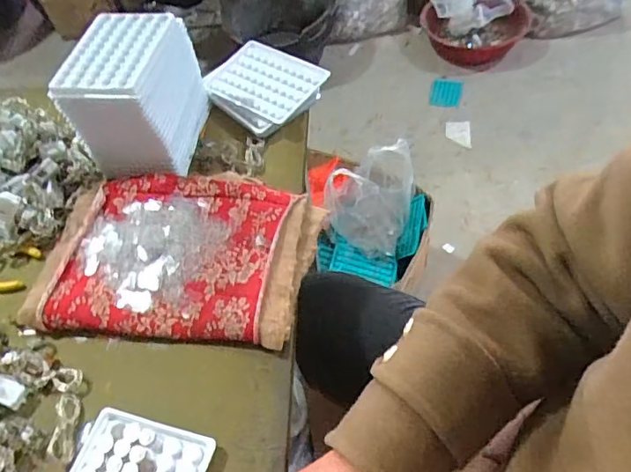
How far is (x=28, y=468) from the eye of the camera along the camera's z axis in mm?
372

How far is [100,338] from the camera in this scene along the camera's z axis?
1.418 feet

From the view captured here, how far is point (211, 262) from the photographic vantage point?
1.489 feet

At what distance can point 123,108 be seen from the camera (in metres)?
0.458

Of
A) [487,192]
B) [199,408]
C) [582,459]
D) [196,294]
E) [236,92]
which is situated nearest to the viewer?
[582,459]

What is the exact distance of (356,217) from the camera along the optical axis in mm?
919

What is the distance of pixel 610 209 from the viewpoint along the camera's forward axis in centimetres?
26.7

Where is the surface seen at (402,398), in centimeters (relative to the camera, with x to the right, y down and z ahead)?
(4.8, 9.0, 27.9)

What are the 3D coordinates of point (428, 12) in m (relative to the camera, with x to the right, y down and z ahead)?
(0.394, -0.777, 1.757)

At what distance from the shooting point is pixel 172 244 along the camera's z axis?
0.462m

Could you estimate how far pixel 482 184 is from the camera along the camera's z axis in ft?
4.457

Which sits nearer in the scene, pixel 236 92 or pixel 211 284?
pixel 211 284

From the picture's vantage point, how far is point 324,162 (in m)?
1.094

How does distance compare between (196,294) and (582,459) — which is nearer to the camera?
(582,459)

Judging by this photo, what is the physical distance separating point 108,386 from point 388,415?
24.4 centimetres

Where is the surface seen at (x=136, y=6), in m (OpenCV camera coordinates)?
(-0.585, -0.749, 1.649)

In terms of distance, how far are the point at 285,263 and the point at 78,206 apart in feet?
0.744

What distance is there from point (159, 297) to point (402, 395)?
24.1cm

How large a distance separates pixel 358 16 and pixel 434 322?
1.765 metres

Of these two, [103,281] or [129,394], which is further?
[103,281]

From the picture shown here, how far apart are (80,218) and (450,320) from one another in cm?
37.1

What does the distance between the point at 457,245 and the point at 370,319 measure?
0.818 m

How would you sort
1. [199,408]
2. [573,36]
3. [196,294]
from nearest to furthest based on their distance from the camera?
[199,408], [196,294], [573,36]
